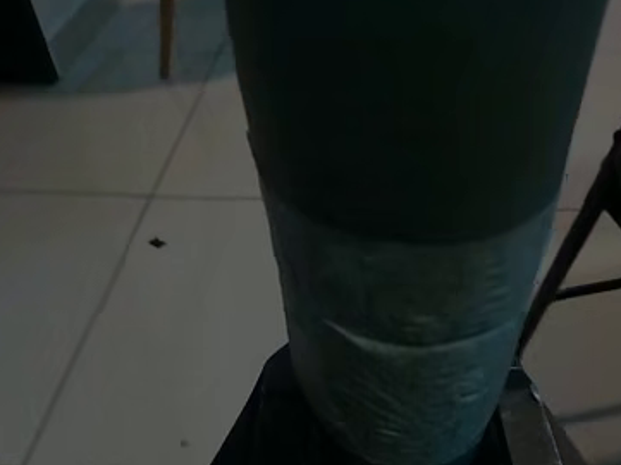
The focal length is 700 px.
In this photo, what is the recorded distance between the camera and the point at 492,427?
75 mm

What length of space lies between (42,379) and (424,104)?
1002 millimetres

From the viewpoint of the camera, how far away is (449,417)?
0.209 ft

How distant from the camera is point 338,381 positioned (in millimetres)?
63

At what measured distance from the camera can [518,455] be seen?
70 millimetres

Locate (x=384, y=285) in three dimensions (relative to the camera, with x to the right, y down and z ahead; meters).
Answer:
(0.006, 0.004, 0.055)

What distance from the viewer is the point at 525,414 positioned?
2.95 inches

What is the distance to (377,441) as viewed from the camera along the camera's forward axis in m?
0.066

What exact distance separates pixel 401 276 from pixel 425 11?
19 mm

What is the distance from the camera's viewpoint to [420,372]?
5.9cm

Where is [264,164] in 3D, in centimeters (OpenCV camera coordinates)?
(-0.4, -0.5, 5.7)

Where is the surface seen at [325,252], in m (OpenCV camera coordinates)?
(0.001, 0.002, 0.055)

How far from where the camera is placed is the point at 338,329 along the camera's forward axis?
5.9cm

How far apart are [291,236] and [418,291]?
0.011 m

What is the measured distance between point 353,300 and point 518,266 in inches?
0.54

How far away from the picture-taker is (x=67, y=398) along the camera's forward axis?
36.69 inches
